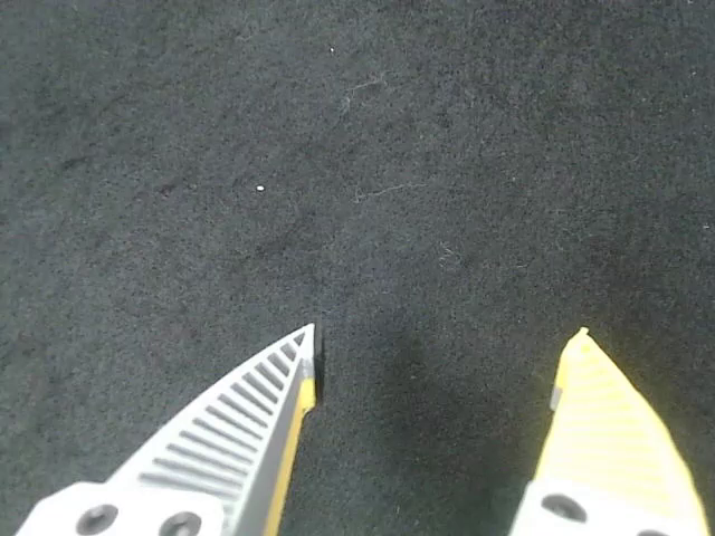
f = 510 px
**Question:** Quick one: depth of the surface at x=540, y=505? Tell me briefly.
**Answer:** The camera is separated from the surface at x=540, y=505 by 70 mm.

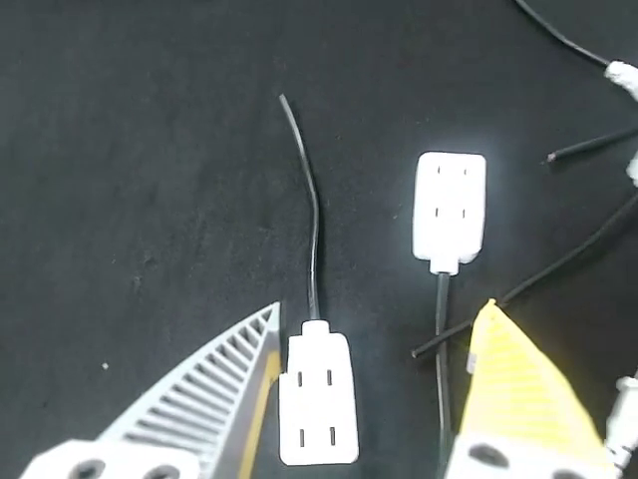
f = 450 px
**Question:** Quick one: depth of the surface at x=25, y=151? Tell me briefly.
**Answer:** The camera is separated from the surface at x=25, y=151 by 259 mm.

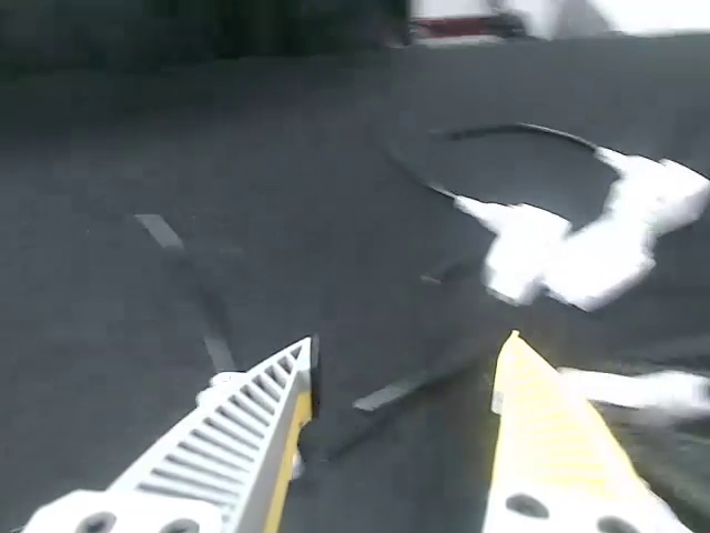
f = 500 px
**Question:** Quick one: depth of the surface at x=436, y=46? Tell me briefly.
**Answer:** The camera is separated from the surface at x=436, y=46 by 400 mm.

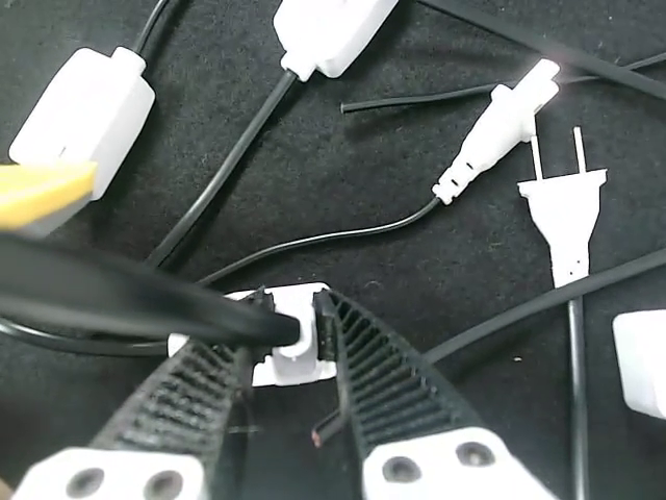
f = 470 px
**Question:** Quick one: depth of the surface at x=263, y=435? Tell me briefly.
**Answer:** The camera is separated from the surface at x=263, y=435 by 161 mm.

